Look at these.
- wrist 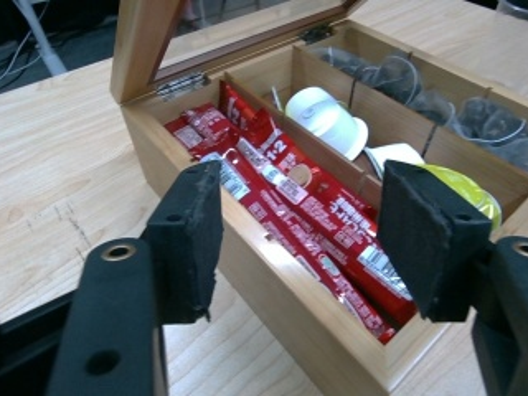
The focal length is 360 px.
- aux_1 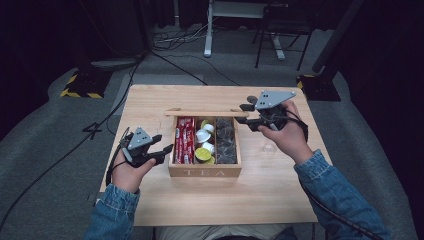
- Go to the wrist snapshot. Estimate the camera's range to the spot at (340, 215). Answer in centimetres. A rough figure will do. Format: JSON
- {"estimate_cm": 20}
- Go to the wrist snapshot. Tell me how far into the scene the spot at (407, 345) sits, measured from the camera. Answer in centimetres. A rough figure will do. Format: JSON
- {"estimate_cm": 14}
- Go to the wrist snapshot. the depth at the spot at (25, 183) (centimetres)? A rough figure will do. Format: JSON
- {"estimate_cm": 30}
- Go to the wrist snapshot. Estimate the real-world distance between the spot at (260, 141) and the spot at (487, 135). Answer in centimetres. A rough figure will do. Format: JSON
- {"estimate_cm": 15}
